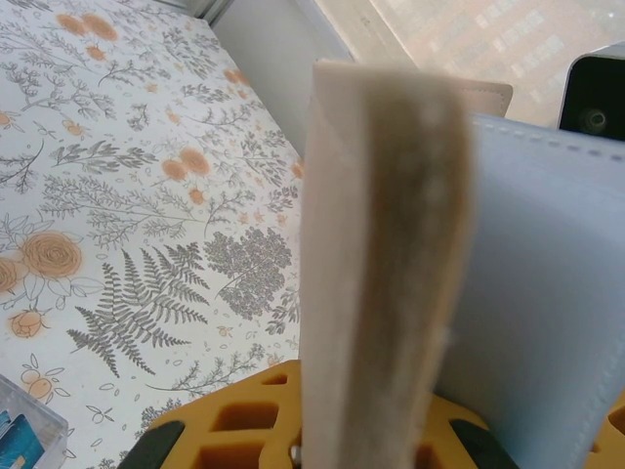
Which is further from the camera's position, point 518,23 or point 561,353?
point 518,23

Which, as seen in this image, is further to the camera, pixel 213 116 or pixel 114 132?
pixel 213 116

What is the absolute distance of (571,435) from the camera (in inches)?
2.45

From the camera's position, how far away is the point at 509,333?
0.065 metres

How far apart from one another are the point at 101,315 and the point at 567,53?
712 millimetres

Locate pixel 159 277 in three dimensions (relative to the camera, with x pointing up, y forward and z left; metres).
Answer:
(-0.040, 0.352, 0.137)

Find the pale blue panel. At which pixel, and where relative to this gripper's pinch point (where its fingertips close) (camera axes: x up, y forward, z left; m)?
[547, 294], offset (0.025, -0.033, -0.036)

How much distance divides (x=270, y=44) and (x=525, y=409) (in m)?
0.797

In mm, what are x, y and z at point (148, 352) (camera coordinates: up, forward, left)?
(-95, 308, 129)

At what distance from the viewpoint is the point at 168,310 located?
1.120ft

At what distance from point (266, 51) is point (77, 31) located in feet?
1.265

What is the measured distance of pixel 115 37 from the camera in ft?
1.584

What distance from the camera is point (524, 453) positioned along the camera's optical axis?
0.066m

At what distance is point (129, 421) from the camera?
0.272 metres

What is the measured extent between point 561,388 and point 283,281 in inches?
16.80

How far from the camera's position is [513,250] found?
2.43 inches

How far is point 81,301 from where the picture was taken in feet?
0.952

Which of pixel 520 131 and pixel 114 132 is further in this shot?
pixel 114 132
